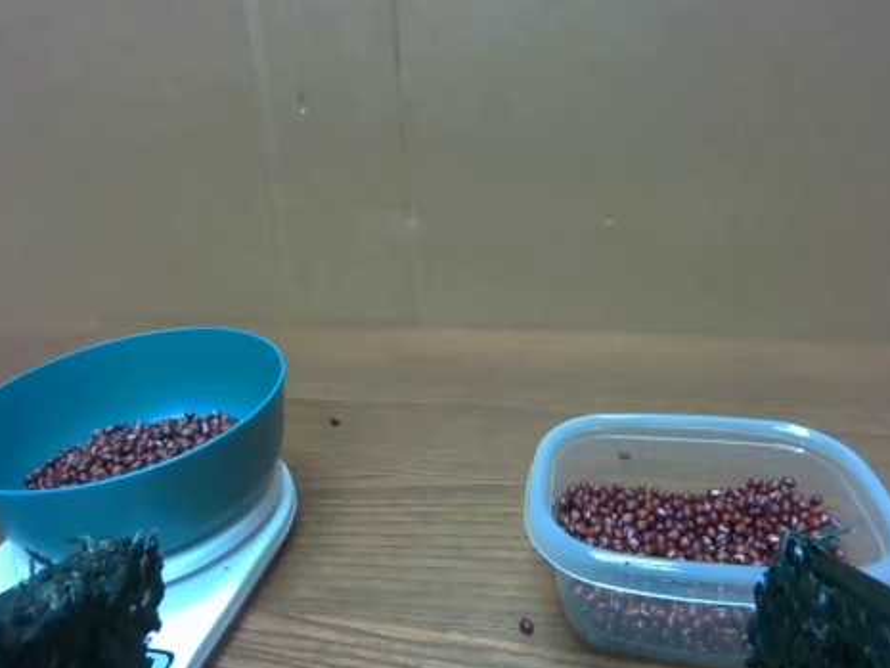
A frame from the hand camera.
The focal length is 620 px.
How far is the bowl seen at 155,374 from me, looking through this camera? Answer in a sentence.
Seen from the camera, the bowl seen at 155,374 lies at a depth of 40.5 centimeters.
What lateral offset separates the bowl seen at 155,374 from the gripper's fingertips? Answer in a sentence.
Seen from the wrist camera, the bowl seen at 155,374 is offset from the fingertips by 20.6 centimeters to the left.
